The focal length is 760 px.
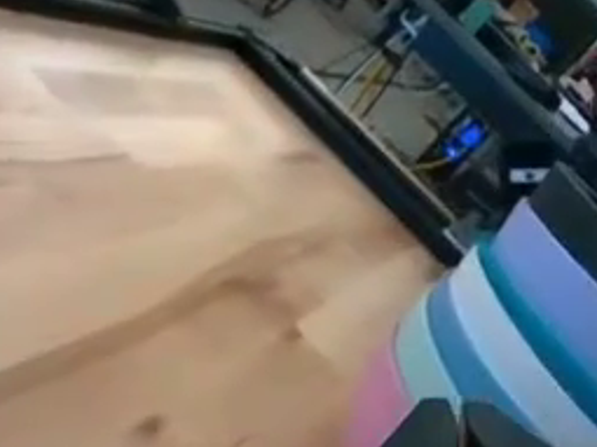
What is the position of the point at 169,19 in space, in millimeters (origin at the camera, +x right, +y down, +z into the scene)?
(-85, -137, 546)

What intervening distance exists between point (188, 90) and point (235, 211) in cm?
11.2

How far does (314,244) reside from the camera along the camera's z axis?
0.43 m

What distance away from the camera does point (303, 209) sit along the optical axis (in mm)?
451

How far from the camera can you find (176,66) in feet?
1.62

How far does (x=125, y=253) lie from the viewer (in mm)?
322

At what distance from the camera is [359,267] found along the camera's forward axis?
1.443 ft

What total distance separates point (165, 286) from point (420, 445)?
0.24m

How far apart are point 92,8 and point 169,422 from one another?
11.77 inches

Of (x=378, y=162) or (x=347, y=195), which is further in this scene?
(x=378, y=162)

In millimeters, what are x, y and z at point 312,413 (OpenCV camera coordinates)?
(6, 80, 316)

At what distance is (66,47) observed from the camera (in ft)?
1.39

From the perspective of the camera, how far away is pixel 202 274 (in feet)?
1.13

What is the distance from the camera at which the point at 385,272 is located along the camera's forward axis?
45.4cm

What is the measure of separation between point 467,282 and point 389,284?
0.14 m

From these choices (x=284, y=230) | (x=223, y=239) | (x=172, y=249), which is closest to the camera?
(x=172, y=249)

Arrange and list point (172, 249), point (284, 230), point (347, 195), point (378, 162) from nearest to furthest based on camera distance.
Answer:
1. point (172, 249)
2. point (284, 230)
3. point (347, 195)
4. point (378, 162)

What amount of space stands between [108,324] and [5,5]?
0.22 metres

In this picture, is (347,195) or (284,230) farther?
(347,195)

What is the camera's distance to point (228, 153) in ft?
1.46

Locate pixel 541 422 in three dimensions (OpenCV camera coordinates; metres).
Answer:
(0.092, 0.075, 0.274)
